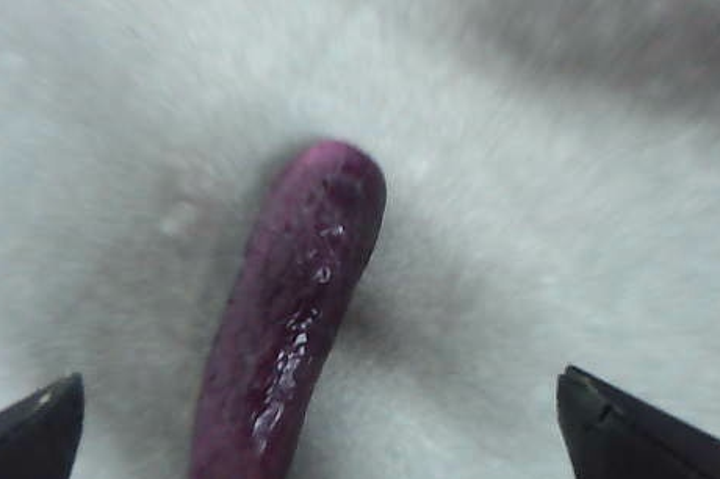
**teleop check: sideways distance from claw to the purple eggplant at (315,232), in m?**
0.002 m to the left.

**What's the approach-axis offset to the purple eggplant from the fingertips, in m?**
~0.103 m.

